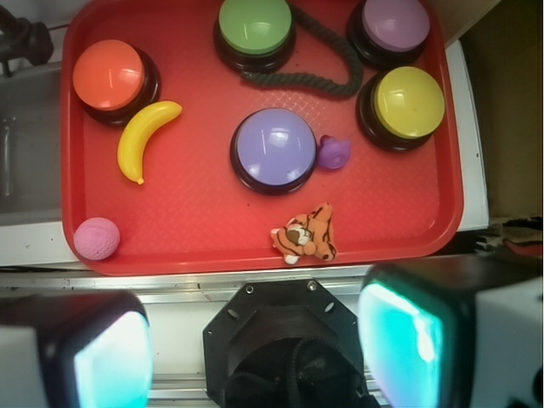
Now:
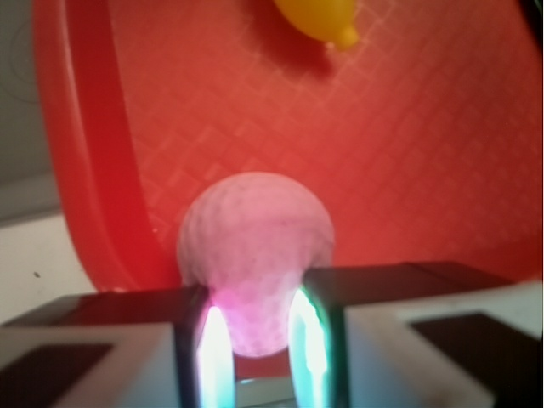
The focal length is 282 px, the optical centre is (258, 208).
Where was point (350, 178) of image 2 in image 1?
[145, 219]
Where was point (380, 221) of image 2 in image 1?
[153, 235]
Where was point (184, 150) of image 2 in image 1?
[95, 205]
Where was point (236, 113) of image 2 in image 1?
[112, 196]
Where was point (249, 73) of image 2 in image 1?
[117, 184]
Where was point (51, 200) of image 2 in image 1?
[55, 215]
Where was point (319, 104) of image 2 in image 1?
[137, 195]
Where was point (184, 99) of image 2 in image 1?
[98, 190]
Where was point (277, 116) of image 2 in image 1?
[124, 198]
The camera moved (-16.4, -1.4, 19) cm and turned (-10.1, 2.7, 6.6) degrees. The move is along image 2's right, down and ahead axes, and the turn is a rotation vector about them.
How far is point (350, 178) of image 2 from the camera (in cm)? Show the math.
Match in image 1: (145, 219)
Lens distortion: small
Corrected for the turn = (145, 219) rotated by (10.1, -2.7, -6.6) degrees = (128, 183)
Shift in x = 128 - 350 = -222 px
Pixels from centre = 128 - 258 = -130 px
Depth = (focal length · move right - pixels from centre · move ahead) / shift = (282 · (-16.4) - (-130) · 19) / (-222) = (-4624.8 - (-2470)) / (-222) = -2154.8 / (-222) = 9.7 cm
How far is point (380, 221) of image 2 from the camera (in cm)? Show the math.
Match in image 1: (153, 235)
Lens distortion: small
Corrected for the turn = (153, 235) rotated by (10.1, -2.7, -6.6) degrees = (139, 198)
Shift in x = 139 - 380 = -241 px
Pixels from centre = 139 - 258 = -119 px
Depth = (focal length · move right - pixels from centre · move ahead) / shift = (282 · (-16.4) - (-119) · 19) / (-241) = (-4624.8 - (-2261)) / (-241) = -2363.8 / (-241) = 9.8 cm
